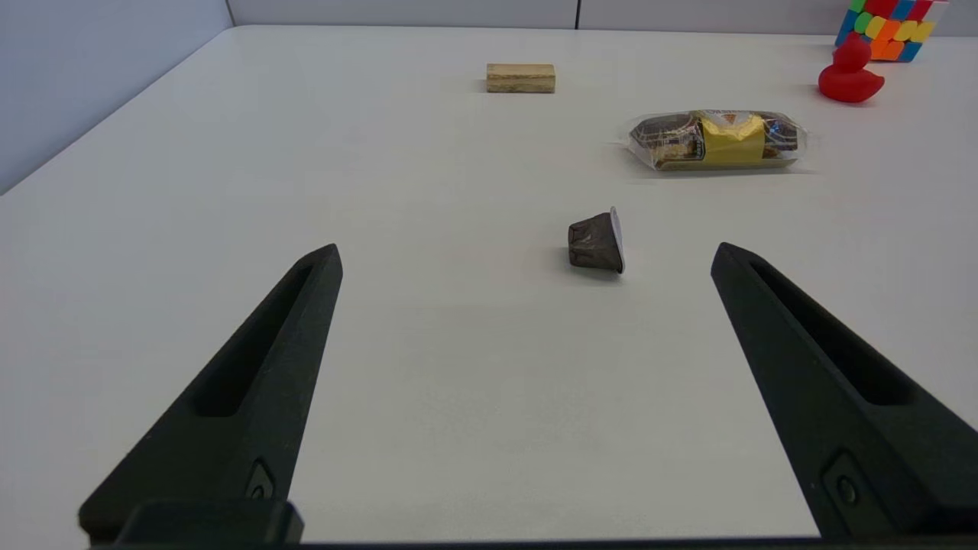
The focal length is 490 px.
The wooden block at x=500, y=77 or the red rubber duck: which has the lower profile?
wooden block
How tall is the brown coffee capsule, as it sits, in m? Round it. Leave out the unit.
0.02
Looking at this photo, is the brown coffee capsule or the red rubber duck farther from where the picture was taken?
red rubber duck
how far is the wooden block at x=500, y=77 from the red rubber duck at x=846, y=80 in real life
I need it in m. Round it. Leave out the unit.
0.30
